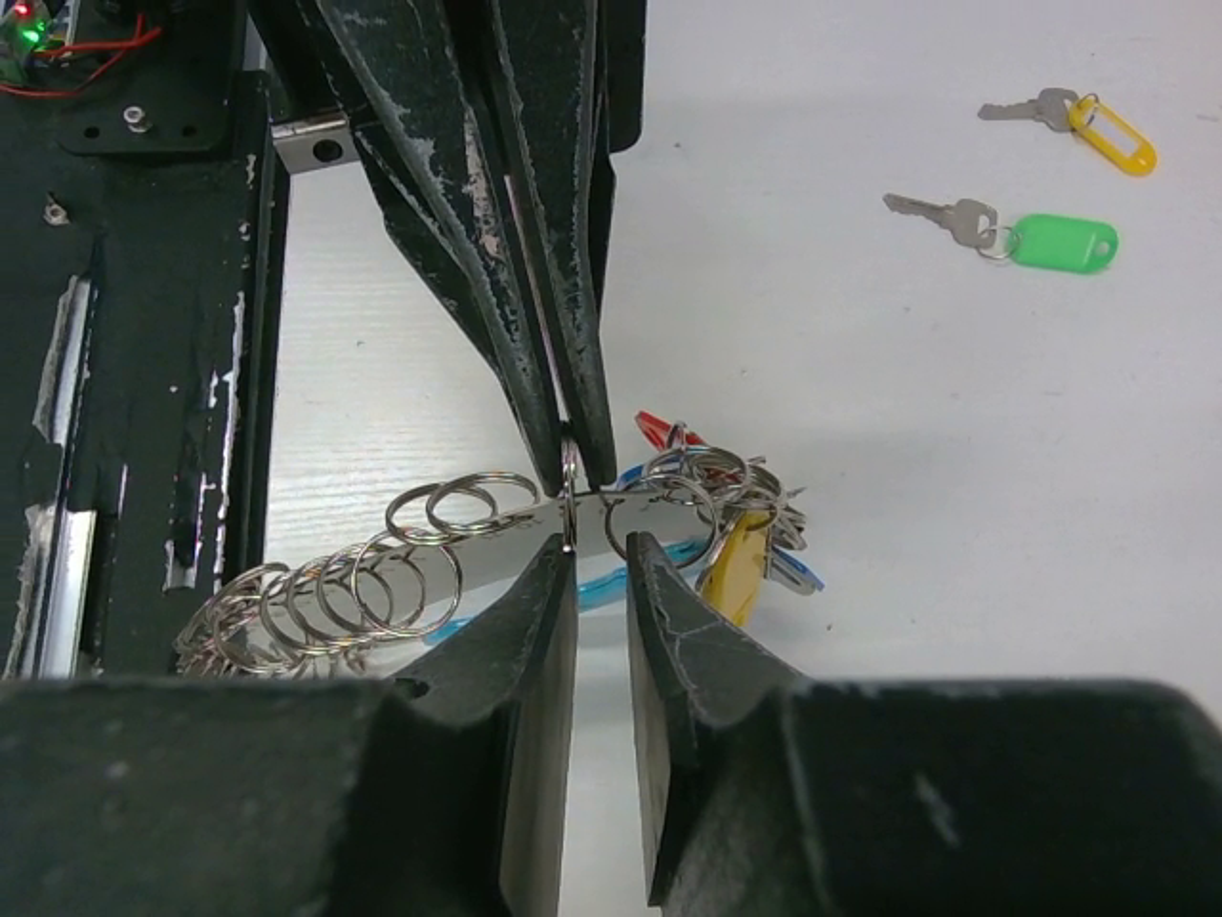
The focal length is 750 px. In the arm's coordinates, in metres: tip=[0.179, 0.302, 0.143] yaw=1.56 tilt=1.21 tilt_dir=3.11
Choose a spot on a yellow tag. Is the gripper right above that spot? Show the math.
Yellow tag: at (1093, 119)
Where the gripper would land: (579, 620)
Gap right in the picture ≈ 0.243 m
Gap up in the picture ≈ 0.239 m
Picture right, in the arm's axes = (cos(yaw), sin(yaw)) = (cos(1.56), sin(1.56)) = (0.011, 1.000)
Picture up, in the arm's axes = (-sin(yaw), cos(yaw)) = (-1.000, 0.011)
Move = gap right · picture right + gap up · picture up = 0.243 · (0.011, 1.000) + 0.239 · (-1.000, 0.011) = (-0.236, 0.246) m
New position = tip + move = (0.179, 0.302) + (-0.236, 0.246) = (-0.057, 0.548) m
Length of the move = √((-0.236)² + 0.246²) = 0.341 m
Lined up (within 0.02 m)? 0.341 ≥ 0.02, so no
